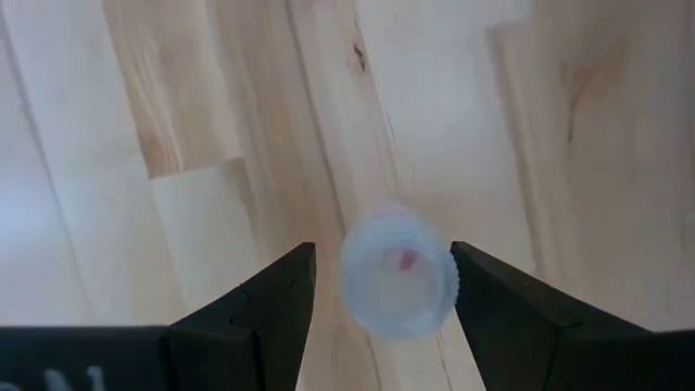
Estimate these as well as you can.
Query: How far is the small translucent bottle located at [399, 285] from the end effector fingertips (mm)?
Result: 20
